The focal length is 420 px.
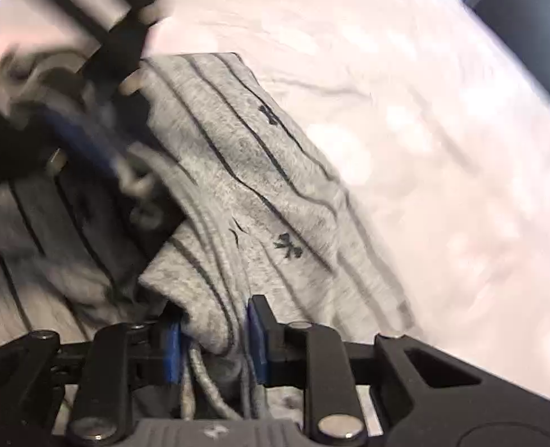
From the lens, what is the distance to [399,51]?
0.658 meters

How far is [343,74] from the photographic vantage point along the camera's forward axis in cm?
50.6

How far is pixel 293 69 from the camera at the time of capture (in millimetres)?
452

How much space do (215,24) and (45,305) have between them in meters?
0.356

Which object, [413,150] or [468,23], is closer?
[413,150]

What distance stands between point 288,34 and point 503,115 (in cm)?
55.6

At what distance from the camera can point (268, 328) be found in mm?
106

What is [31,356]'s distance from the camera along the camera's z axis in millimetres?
71

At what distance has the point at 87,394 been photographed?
6.3 cm

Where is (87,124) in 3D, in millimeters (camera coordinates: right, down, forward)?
(-74, -39, 152)

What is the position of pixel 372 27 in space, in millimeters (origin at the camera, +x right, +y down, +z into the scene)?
(176, -331, 657)

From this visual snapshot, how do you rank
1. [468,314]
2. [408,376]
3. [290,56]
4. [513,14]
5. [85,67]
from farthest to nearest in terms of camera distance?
[513,14], [290,56], [468,314], [85,67], [408,376]

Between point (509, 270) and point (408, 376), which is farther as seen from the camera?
point (509, 270)

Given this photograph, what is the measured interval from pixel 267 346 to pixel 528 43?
254.7 centimetres

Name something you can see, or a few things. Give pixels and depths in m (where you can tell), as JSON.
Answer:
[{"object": "bed", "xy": [394, 53], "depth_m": 0.641}, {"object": "grey striped garment", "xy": [271, 165]}]

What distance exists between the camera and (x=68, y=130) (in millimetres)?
148

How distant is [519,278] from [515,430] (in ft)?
1.693

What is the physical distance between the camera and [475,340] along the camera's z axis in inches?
14.95
